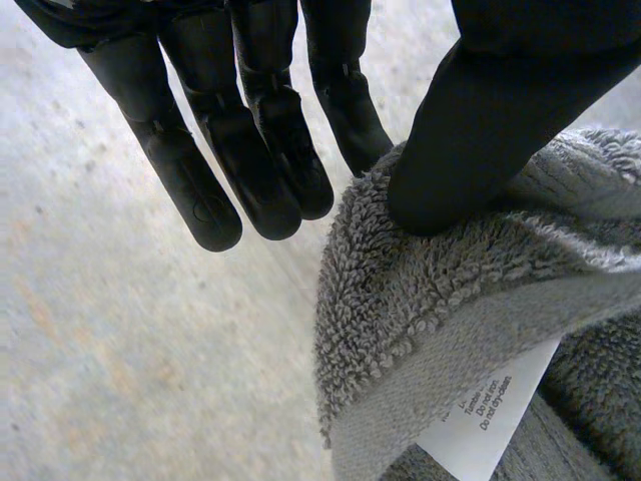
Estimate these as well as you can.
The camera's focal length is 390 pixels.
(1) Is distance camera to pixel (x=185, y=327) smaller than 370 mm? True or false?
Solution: False.
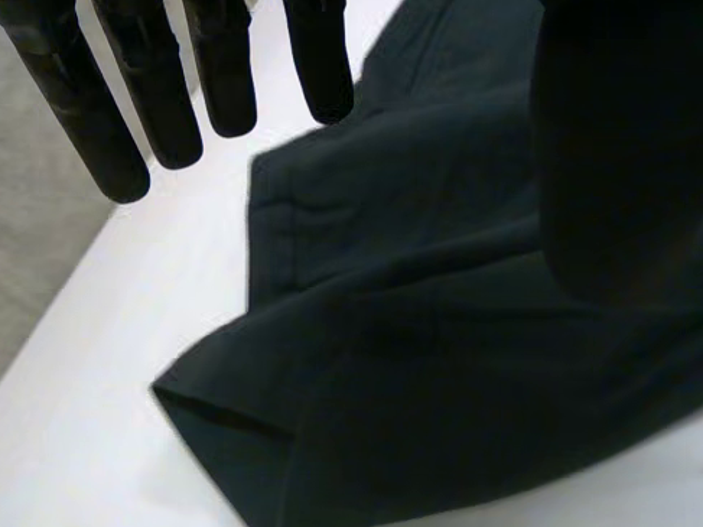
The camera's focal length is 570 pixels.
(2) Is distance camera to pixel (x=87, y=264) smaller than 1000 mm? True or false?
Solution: True.
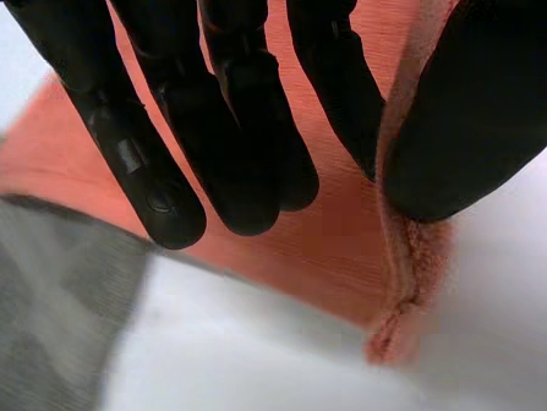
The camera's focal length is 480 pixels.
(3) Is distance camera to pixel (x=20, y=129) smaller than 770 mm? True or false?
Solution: True.
